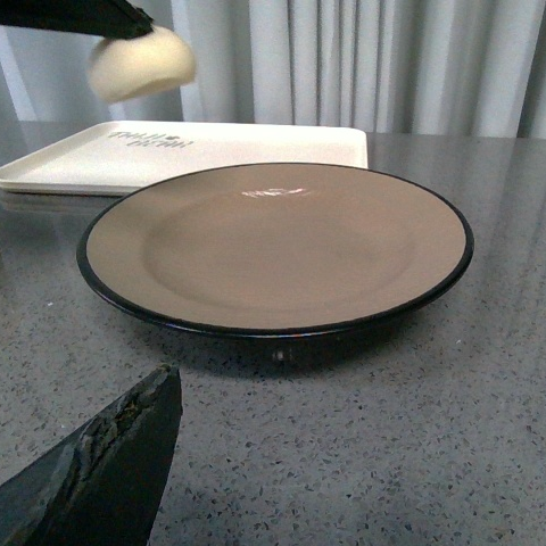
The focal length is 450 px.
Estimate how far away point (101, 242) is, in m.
0.248
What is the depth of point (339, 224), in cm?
32.7
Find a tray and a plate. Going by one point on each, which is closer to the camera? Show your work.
Tray: at (116, 158), depth: about 53.9 cm
Plate: at (267, 249), depth: about 30.9 cm
Depths: 30.9 < 53.9
Answer: plate
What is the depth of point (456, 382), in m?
0.225
